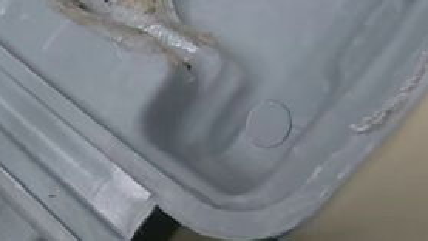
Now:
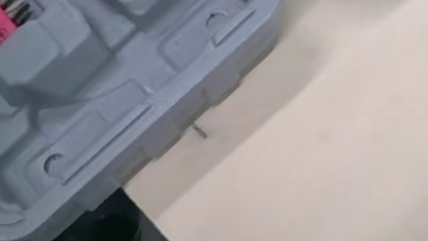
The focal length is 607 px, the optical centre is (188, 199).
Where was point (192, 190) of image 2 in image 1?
out of view
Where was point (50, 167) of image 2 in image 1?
out of view
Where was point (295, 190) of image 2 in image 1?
out of view
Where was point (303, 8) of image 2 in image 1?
out of view
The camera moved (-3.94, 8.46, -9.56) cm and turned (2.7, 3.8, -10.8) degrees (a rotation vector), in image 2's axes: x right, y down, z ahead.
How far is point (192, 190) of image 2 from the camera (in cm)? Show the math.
Match in image 1: out of view, so can't triangulate
Estimated depth ≈ 19.2 cm
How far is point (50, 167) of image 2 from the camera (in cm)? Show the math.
Match in image 1: out of view, so can't triangulate
Estimated depth ≈ 19.6 cm
